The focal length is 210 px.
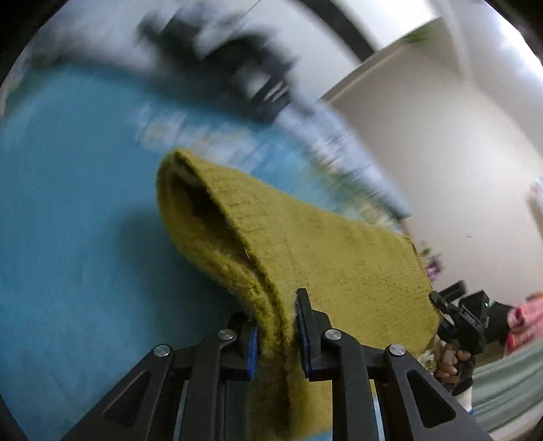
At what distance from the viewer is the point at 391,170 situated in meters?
2.17

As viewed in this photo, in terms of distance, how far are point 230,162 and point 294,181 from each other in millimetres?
154

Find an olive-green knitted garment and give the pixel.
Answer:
(307, 257)

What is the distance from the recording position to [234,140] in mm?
366

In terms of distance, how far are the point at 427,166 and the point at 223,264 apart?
254.9 centimetres

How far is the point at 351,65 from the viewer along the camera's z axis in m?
1.44

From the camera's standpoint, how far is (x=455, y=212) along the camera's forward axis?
1521mm

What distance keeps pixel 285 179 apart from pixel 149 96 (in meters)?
0.31

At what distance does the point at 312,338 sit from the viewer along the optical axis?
0.239 ft

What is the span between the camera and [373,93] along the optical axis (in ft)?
8.14

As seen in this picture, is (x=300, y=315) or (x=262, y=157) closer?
(x=300, y=315)

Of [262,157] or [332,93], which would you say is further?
[332,93]

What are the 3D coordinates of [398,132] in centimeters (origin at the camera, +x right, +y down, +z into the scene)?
(158.4, -114.7, 214.3)

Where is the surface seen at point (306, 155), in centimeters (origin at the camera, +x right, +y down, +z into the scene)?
(9.1, -17.3, 53.2)

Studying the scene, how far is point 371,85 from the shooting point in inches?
99.31

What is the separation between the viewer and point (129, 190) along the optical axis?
0.18m

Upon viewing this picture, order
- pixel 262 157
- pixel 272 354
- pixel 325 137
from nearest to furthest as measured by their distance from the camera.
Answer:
pixel 272 354 < pixel 262 157 < pixel 325 137
